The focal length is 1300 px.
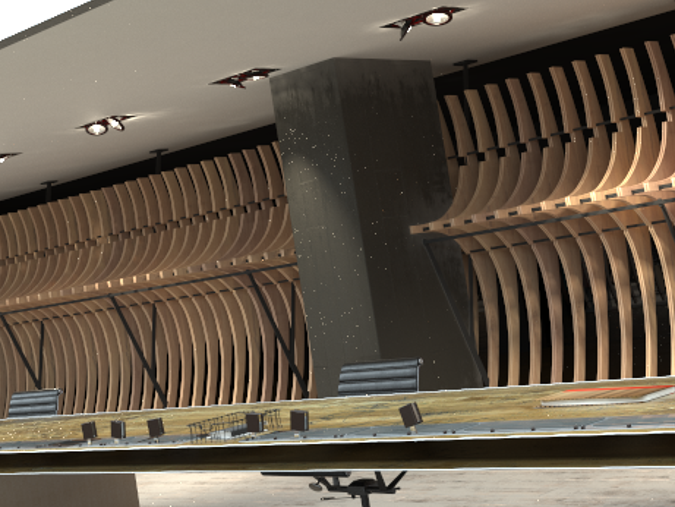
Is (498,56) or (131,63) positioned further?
(498,56)

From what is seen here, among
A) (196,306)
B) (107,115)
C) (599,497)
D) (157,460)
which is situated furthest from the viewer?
(196,306)

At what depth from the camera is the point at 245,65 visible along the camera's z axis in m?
8.77

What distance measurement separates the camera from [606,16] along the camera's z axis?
30.4ft

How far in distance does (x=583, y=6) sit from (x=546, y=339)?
31.0 ft

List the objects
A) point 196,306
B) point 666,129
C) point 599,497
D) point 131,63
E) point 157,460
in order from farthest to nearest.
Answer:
point 196,306 > point 666,129 > point 131,63 > point 599,497 > point 157,460

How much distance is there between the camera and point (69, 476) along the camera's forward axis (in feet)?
20.3

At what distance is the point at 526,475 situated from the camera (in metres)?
7.50

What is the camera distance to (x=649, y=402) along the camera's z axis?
386 centimetres

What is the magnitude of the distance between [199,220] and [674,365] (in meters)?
4.85

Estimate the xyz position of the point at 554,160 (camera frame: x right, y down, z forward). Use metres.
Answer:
(1.54, -0.67, 9.54)

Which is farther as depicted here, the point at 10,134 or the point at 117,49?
the point at 10,134

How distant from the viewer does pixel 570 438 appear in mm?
3936

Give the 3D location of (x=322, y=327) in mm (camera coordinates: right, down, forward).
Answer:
(-109, 526, 9313)

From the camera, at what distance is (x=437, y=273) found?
31.4 feet

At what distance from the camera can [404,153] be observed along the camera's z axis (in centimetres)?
949

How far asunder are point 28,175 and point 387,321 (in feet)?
17.4

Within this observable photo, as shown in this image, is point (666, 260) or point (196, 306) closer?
point (666, 260)

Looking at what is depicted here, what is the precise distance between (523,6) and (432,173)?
1.73 m

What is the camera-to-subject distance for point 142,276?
37.8 feet

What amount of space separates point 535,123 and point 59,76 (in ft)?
32.7

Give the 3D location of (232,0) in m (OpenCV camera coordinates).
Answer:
(-0.56, -1.33, 6.81)

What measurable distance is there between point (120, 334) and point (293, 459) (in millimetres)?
8772
